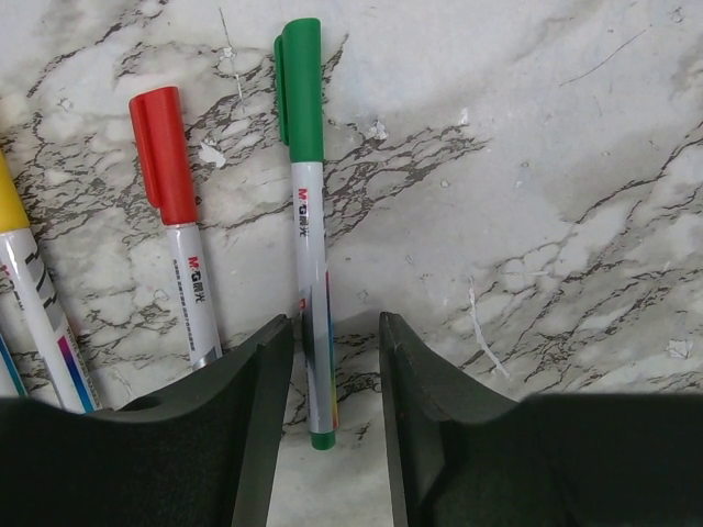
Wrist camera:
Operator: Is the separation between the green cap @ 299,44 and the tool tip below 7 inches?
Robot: yes
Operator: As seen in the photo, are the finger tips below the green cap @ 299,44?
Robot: yes
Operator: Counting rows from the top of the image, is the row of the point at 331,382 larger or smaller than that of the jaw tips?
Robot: larger
